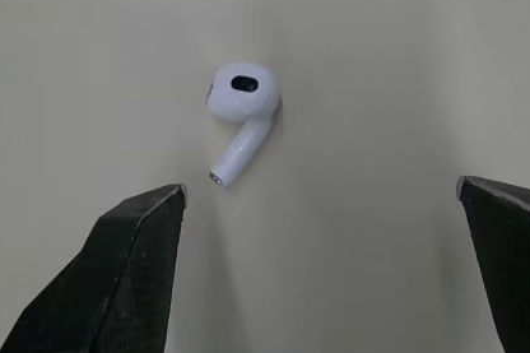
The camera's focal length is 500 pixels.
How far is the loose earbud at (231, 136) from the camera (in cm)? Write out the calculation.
Real span ≈ 3.0 cm
Edge pixels: (216, 181), (255, 65)
Span in the image = √((255 − 216)² + (181 − 65)²) = 122 px
Distance = focal length × real span / span in the image = 500 × 3.0 / 122 = 12.3 cm
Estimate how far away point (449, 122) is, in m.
0.131
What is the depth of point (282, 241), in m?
0.129
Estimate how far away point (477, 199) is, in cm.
10.1
